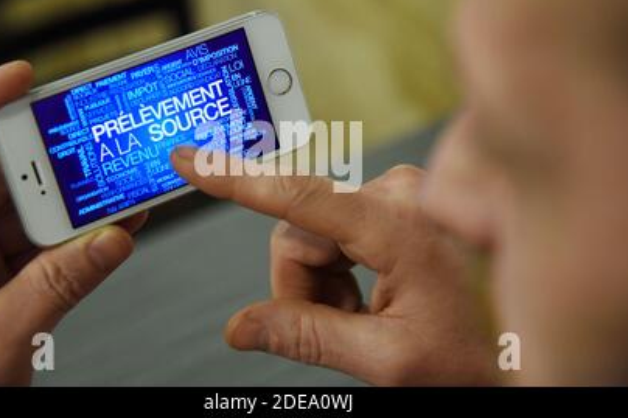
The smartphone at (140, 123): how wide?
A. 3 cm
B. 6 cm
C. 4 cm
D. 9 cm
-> B
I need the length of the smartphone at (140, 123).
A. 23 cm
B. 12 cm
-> B
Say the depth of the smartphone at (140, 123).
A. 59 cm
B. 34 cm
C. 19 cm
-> A
